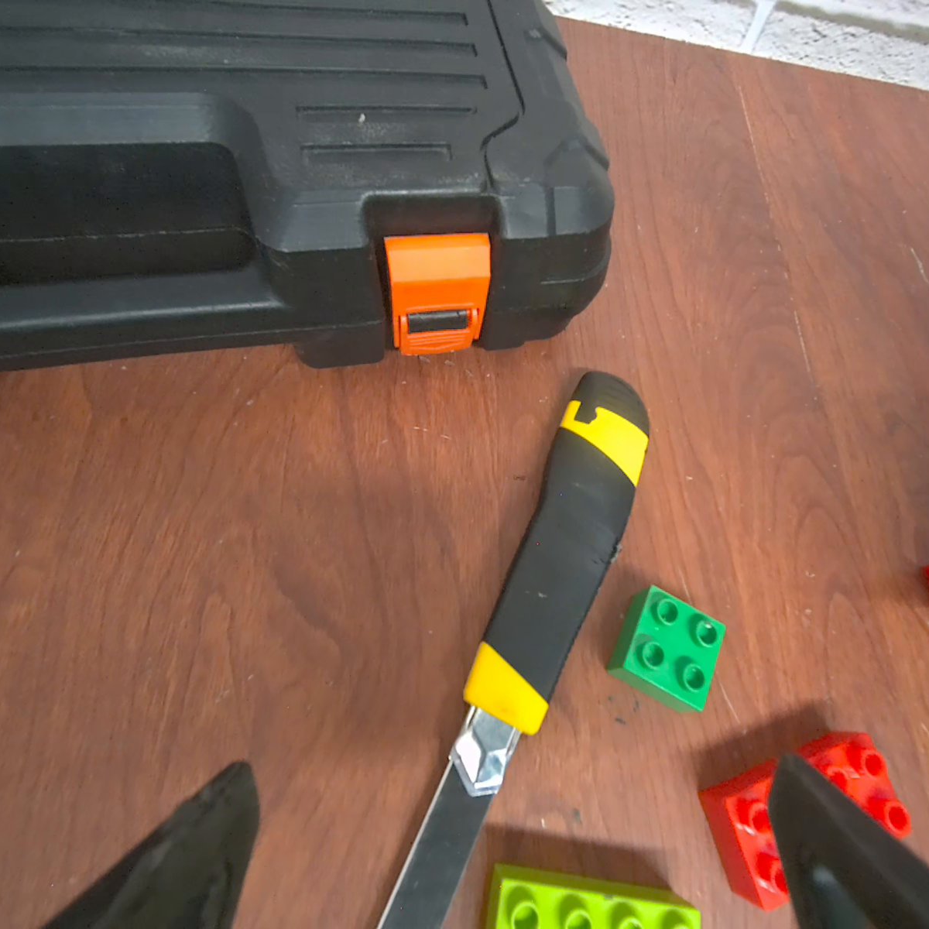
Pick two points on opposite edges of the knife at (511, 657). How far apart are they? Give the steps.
Physical span ≈ 3.1 cm
Opposite edges: (478, 645), (560, 675)
Span in the image = sqrt((560 - 478)^2 + (675 - 645)^2) = 87 px
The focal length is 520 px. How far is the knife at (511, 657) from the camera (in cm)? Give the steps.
Depth = focal length * physical span / span in the image = 520 * 3.1 / 87 = 18.5 cm
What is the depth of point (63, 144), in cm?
16.1
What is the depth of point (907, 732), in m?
0.213
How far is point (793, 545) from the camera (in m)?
0.234
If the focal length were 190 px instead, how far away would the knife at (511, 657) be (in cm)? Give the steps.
Depth = focal length * physical span / span in the image = 190 * 3.1 / 87 = 6.8 cm
